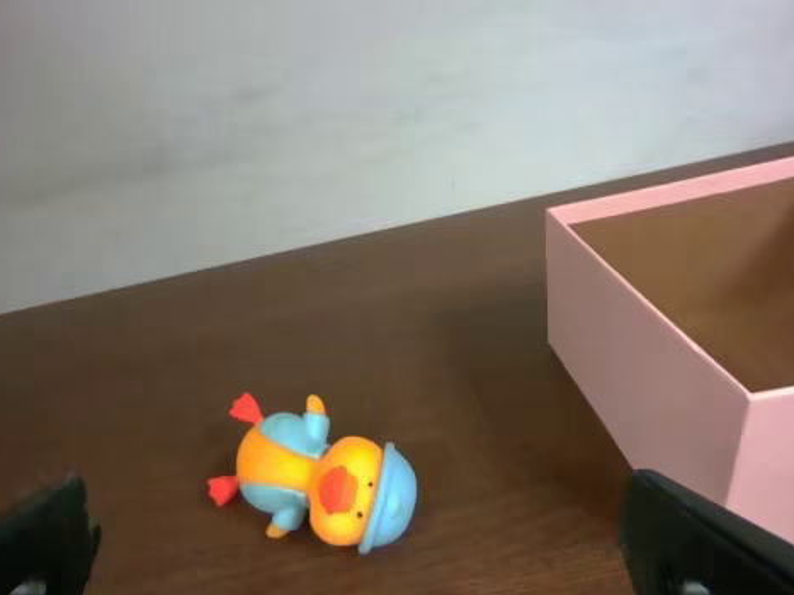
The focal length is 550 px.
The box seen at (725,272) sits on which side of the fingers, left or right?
right
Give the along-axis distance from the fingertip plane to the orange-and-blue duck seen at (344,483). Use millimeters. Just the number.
133
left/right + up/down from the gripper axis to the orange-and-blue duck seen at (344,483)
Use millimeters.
left by 9, down by 123
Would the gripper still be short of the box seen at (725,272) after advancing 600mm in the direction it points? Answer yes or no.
No
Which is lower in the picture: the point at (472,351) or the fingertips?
The fingertips
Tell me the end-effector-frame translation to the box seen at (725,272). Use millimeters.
right by 241, down by 67, forward by 267
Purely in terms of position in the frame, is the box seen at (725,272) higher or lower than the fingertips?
Higher
